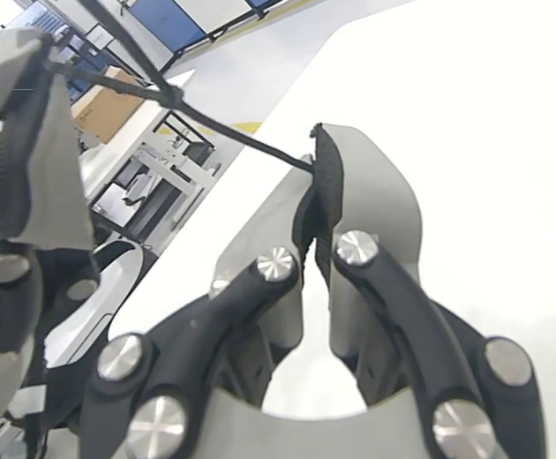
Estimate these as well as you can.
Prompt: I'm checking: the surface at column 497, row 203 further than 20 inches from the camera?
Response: no

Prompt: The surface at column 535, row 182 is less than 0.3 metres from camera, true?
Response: yes

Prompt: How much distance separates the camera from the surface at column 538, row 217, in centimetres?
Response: about 23.0 centimetres

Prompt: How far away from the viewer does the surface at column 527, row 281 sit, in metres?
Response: about 0.219 metres

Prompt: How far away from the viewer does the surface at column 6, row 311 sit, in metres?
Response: about 0.118 metres

